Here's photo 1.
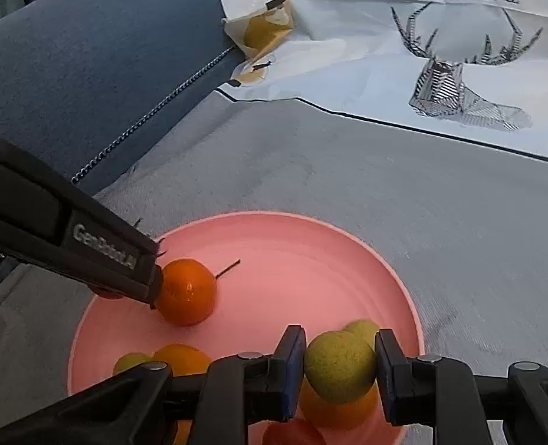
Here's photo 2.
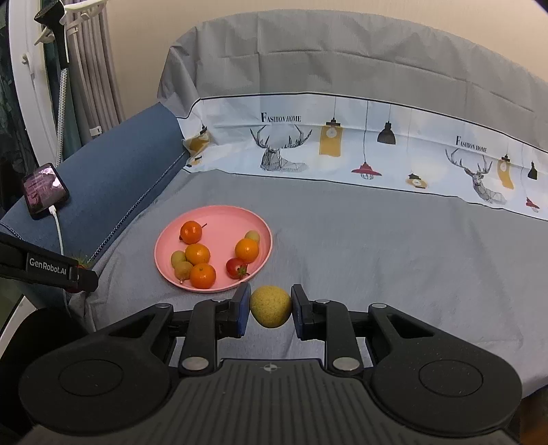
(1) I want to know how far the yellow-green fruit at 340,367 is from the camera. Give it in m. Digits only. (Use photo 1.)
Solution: 0.121
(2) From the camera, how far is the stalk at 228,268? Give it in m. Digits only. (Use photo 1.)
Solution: 0.286
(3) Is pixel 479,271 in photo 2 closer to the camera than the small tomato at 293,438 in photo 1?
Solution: No
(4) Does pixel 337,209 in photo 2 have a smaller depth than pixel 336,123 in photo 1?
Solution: No
